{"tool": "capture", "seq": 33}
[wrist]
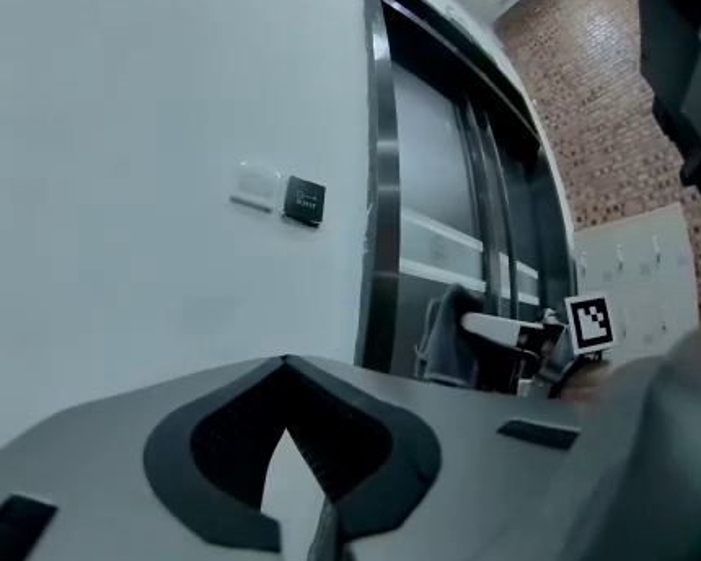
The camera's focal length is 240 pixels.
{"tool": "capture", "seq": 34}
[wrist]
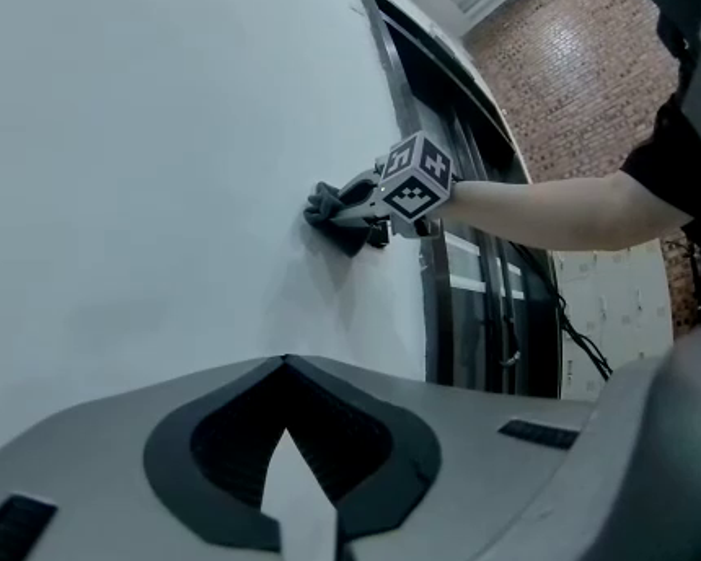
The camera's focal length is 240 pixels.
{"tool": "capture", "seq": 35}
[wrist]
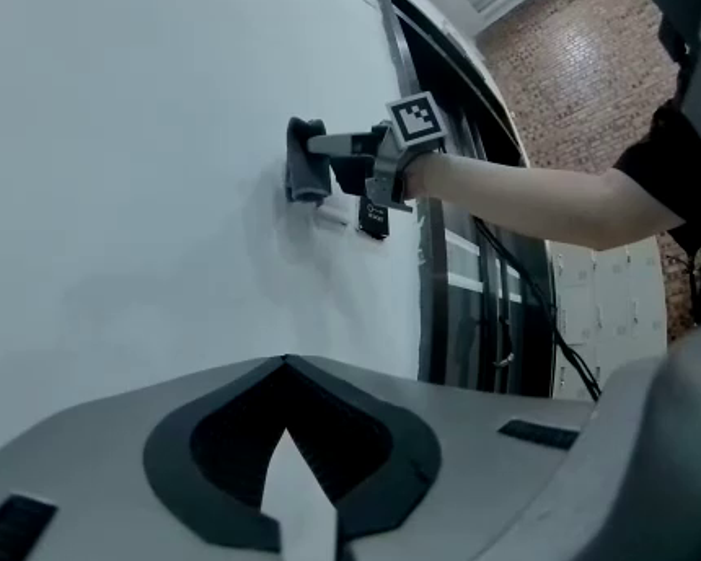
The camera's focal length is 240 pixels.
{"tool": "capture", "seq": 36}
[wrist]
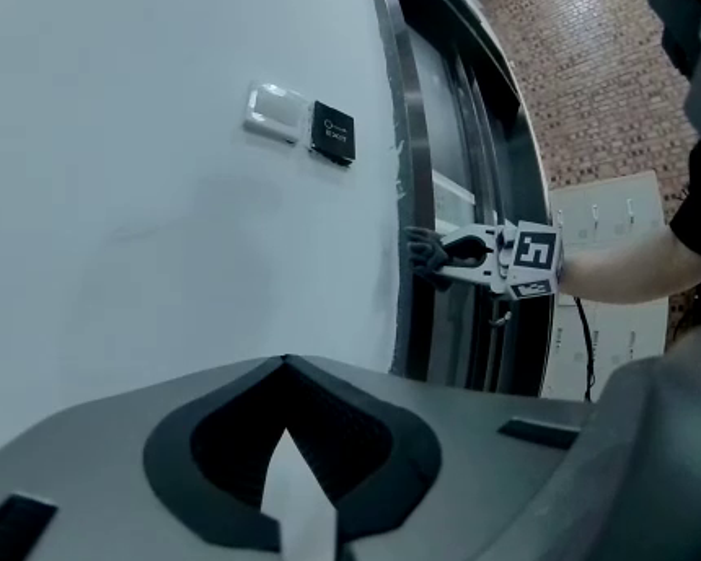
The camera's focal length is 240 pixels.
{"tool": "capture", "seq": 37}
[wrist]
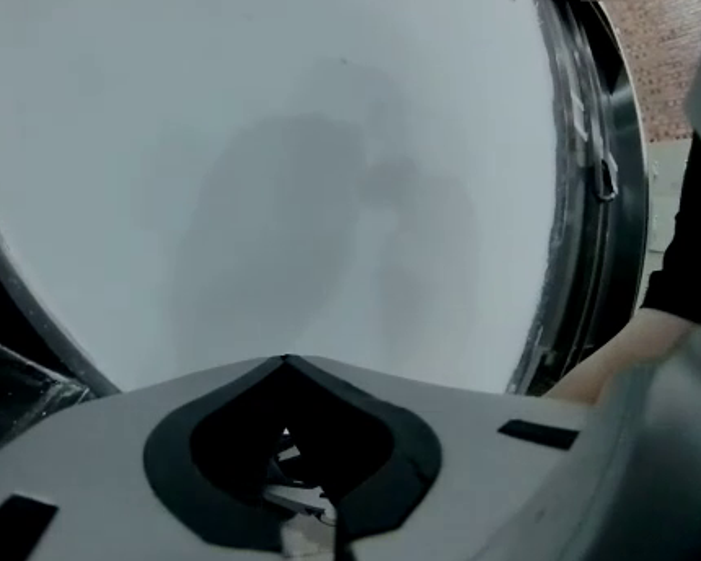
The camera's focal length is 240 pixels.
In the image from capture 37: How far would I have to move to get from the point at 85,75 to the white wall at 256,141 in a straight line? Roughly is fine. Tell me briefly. approx 12 inches
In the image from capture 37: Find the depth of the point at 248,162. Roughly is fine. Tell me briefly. I'd estimate 10 inches.
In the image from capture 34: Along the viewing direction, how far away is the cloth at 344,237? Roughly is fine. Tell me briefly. The depth is 16 inches.
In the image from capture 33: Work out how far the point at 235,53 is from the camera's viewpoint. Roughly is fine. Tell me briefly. Around 15 inches.
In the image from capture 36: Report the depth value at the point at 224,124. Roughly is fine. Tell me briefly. Roughly 9 inches.
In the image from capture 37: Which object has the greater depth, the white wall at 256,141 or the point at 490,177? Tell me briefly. the point at 490,177
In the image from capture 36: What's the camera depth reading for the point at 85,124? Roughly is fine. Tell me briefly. Depth: 5 inches.
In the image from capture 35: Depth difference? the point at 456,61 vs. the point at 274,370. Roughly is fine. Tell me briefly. 51 inches, approximately.
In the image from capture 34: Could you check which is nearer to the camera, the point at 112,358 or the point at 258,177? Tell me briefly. That's the point at 112,358.
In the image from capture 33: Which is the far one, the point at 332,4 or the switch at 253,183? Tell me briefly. It would be the point at 332,4.
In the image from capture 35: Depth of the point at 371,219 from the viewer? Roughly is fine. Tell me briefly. The camera is 18 inches from the point at 371,219.
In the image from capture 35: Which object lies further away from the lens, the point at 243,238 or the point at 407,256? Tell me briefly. That's the point at 407,256.
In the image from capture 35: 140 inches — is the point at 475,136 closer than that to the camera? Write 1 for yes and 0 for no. 1
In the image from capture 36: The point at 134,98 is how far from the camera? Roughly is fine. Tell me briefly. It's 6 inches away.
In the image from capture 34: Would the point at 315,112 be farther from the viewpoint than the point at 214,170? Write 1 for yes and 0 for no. 1
